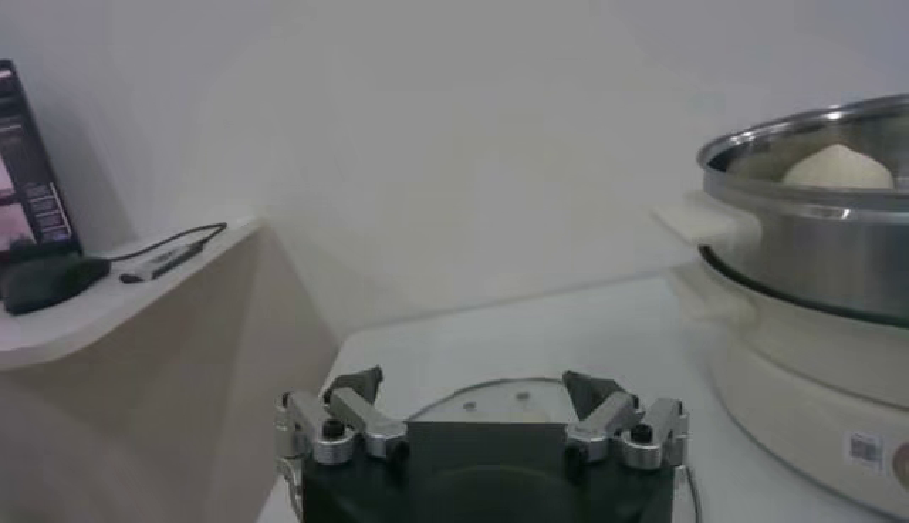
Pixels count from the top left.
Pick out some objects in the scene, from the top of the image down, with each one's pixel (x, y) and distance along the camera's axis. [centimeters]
white steamed bun: [837, 165], 36.9 cm
black computer mouse: [34, 284], 44.3 cm
white electric steamer pot: [811, 286], 27.1 cm

